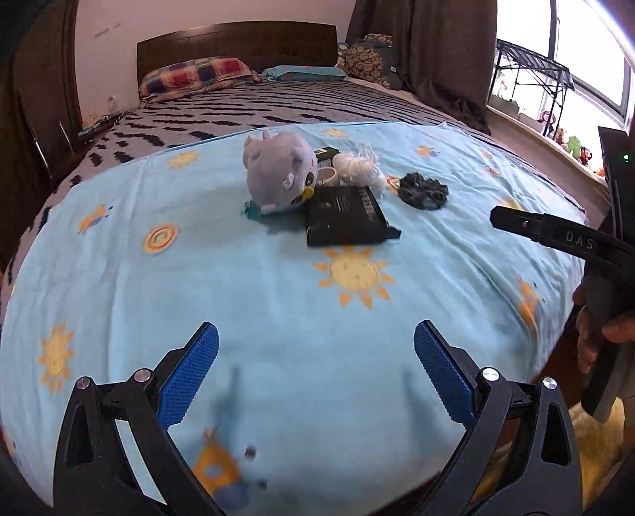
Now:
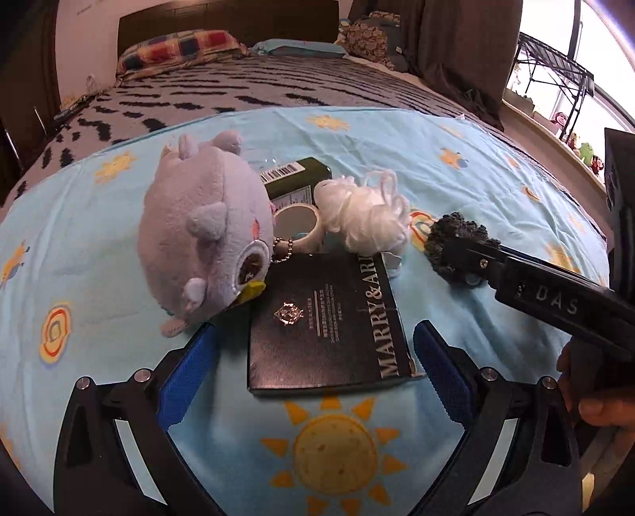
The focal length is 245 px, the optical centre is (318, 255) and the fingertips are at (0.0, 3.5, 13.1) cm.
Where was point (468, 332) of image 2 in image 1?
[428, 228]
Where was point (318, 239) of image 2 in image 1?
[336, 180]
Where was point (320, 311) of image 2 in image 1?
[340, 205]
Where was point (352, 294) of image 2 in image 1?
[355, 199]
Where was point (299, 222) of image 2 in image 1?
[326, 174]
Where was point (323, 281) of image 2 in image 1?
[340, 194]
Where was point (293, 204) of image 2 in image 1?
[322, 167]
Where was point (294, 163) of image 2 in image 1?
[320, 149]
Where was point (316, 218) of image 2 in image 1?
[334, 171]
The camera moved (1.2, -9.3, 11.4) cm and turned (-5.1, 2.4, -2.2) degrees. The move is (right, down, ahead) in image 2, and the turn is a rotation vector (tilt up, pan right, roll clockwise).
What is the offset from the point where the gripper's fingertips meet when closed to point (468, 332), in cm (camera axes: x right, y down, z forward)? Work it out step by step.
Same point in image 1: (428, 228)
Lens distortion: too large to triangulate
Estimated depth ≈ 12.4 cm
Right of the camera ≈ 9.2 cm
Down from the camera ≈ 4.7 cm
Offset = (right, down, depth) - fingertips = (9.2, 4.7, 12.4) - (0.0, 3.5, 13.1) = (9.2, 1.2, -0.7) cm
Would closing now pinch that exact spot? no
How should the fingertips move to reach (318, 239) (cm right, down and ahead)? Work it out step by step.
Same point in image 1: (336, 180)
Lens distortion: small
Corrected for the turn = (336, 180) rotated by (5.1, -2.4, 2.2) degrees = (329, 156)
Parallax in y = 156 - 239 = -83 px
Pixels from centre = 156 - 255 = -99 px
Depth = (focal length * move down - pixels from centre * move ahead) / parallax = (245 * (-9.3) - (-99) * 11.4) / (-83) = (-2278.5 - (-1128.6)) / (-83) = -1149.9 / (-83) = 13.9 cm
Right of the camera = (x - centre x) * depth / focal length = (318 - 318) * 13.9 / 245 = 0.0 cm
Down from the camera = (y - centre y) * depth / focal length = (239 - 255) * 13.9 / 245 = -0.9 cm
Offset = (right, down, depth) - fingertips = (0.0, -0.9, 13.9) - (0.0, 3.5, 13.1) = (0.0, -4.4, 0.8) cm
Would closing now pinch that exact spot? no
